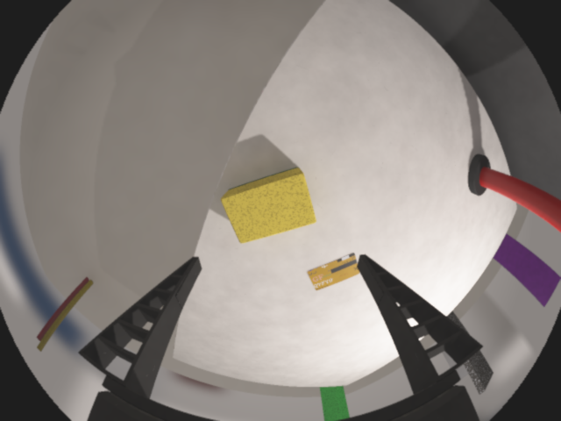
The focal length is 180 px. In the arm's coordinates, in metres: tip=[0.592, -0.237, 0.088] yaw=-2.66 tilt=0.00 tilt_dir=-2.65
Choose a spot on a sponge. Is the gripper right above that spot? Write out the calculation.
Sponge: pixel (269, 205)
Where the gripper would land: (278, 208)
Gap right in the image ≈ -0.011 m
Gap up in the image ≈ 0.003 m
Image right, in the arm's axes = (cos(yaw), sin(yaw)) = (cos(-2.66), sin(-2.66)) = (-0.886, -0.463)
Image up, in the arm's axes = (-sin(yaw), cos(yaw)) = (0.463, -0.886)
Move = gap right × image right + gap up × image up = -0.011 × (-0.886, -0.463) + 0.003 × (0.463, -0.886) = (0.011, 0.002) m
Target = tip + move = (0.592, -0.237) + (0.011, 0.002) = (0.603, -0.235) m
Length of the move = √(0.011² + 0.002²) = 0.011 m
Lined up (within 0.02 m)? 0.011 < 0.02, so yes
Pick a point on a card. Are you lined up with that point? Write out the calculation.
Card: pixel (334, 272)
Where the gripper would land: (278, 208)
Gap right in the image ≈ 0.094 m
Gap up in the image ≈ -0.135 m
Image right, in the arm's axes = (cos(yaw), sin(yaw)) = (cos(-2.66), sin(-2.66)) = (-0.886, -0.463)
Image up, in the arm's axes = (-sin(yaw), cos(yaw)) = (0.463, -0.886)
Move = gap right × image right + gap up × image up = 0.094 × (-0.886, -0.463) + (-0.135) × (0.463, -0.886) = (-0.146, 0.076) m
Target = tip + move = (0.592, -0.237) + (-0.146, 0.076) = (0.446, -0.161) m
Length of the move = √((-0.146)² + 0.076²) = 0.165 m
Lined up (within 0.02 m)? 0.165 ≥ 0.02, so no
